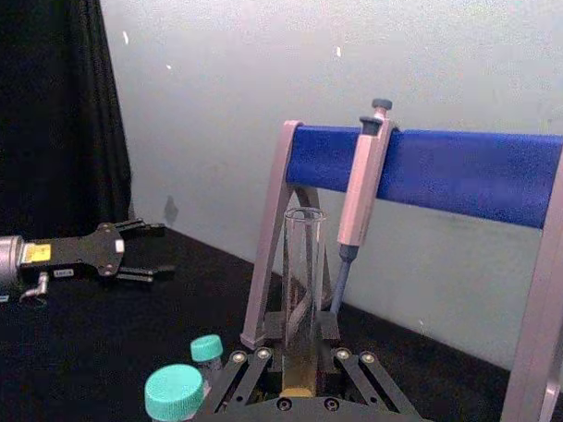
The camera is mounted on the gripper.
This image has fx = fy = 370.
[request] whats closer to the camera the surface at (451, 253) or the surface at (511, 54)
[reply] The surface at (511, 54).
[request] Who's closer to the camera, the surface at (197, 211) or the tube seen at (303, 290)?
[reply] The tube seen at (303, 290).
[request] Tell me the distance between the camera and the surface at (511, 298). (in mm)
[reply] Approx. 394 mm.
[request] What's the camera depth reading for the surface at (84, 189)? (in mm)
[reply] Approx. 961 mm.
[request] Please report the distance between the lens and the surface at (483, 89). (in mm)
[reply] Approx. 372 mm.
[request] I want to know how far the surface at (315, 356) is from the camera. (in mm)
[reply] Approx. 140 mm.
